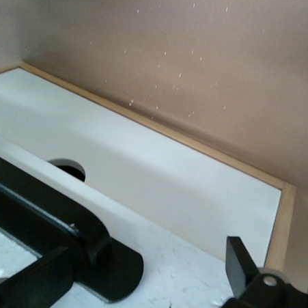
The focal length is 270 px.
Operator: What's the horizontal offset of the handle located at 30,213 from the tool tip in this view?
[A] 70mm left
[B] 70mm right
Robot: A
Operator: Up or down, going by the wrist camera, to point the end effector at the handle located at 30,213?
[A] up
[B] down
Robot: A
